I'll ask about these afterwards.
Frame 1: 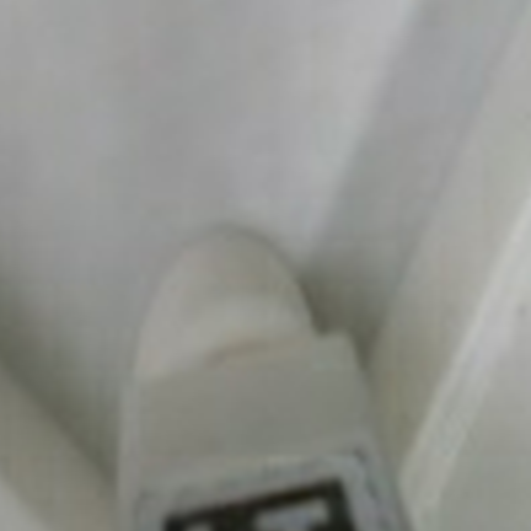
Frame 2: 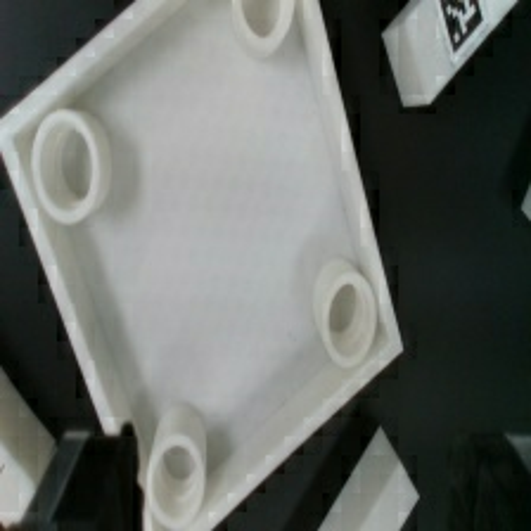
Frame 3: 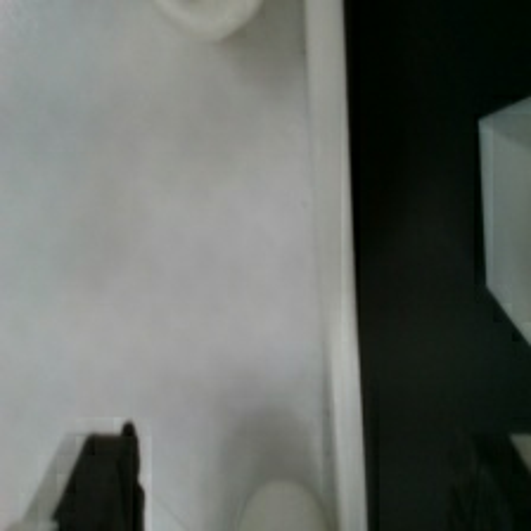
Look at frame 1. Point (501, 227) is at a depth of 0.129m.
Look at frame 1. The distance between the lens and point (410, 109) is 0.149m.
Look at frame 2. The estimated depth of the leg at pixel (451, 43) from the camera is 0.214m.
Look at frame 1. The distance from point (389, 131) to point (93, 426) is 0.059m.
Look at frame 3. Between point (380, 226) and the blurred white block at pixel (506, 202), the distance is 0.033m.
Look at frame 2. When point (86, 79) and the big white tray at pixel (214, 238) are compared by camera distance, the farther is the big white tray at pixel (214, 238).
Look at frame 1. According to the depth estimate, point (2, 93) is 0.138m from the camera.
